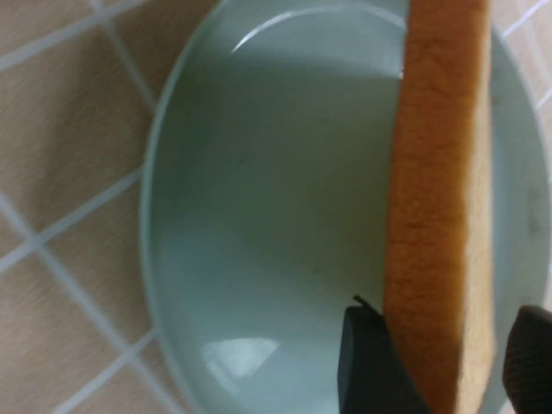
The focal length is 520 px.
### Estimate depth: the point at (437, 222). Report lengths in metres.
It's 0.109 m away.

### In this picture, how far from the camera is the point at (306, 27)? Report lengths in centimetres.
I'd estimate 17.4 cm.

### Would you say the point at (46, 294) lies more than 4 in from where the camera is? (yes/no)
Yes

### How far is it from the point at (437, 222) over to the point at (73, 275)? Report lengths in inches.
About 3.4 in.

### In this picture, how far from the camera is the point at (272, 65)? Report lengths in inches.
Maybe 6.5 in.

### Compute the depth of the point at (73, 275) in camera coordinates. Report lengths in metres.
0.127 m or so.

